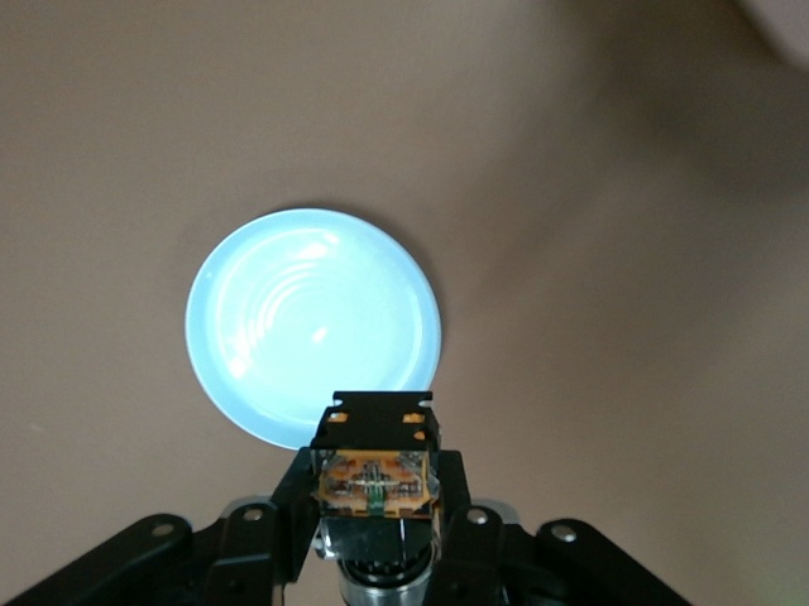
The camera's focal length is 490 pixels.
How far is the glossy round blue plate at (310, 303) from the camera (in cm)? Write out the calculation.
Real span ≈ 18.1 cm
Edges: (196, 372), (417, 268)
Span in the image = √((417 - 196)² + (372 - 268)²) = 244 px
Distance from the camera = focal length · real span / span in the image = 490 · 18.1 / 244 = 36.3 cm
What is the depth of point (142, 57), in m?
0.328
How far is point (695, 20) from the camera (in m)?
0.326
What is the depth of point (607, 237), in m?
0.360
